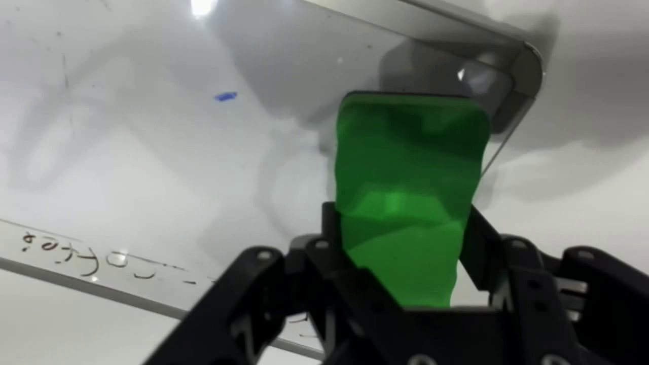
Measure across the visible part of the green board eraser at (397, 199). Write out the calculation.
True span ~ 5.3 cm
Endpoints: (336, 197), (470, 203)
Apparent span = sqrt((470 - 336)**2 + (203 - 197)**2) = 134 px
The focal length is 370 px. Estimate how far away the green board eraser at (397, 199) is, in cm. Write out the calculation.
Depth = focal length * true span / apparent span = 370 * 5.3 / 134 = 14.6 cm
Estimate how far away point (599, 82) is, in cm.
17.5
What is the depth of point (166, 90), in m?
0.201
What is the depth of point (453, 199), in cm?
14.6
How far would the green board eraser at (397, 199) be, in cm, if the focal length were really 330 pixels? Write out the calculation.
Depth = focal length * true span / apparent span = 330 * 5.3 / 134 = 13.1 cm
